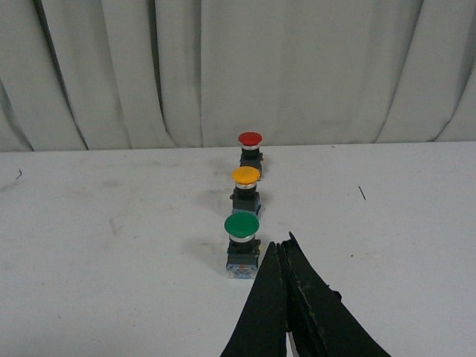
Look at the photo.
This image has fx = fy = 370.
farther target (the green button near (241,224), the red-capped button near (249,139)) ... the red-capped button
width of the green button near (241,224) ... 3.7 centimetres
distance the red-capped button near (249,139) to the green button near (241,224) ... 21.0 centimetres
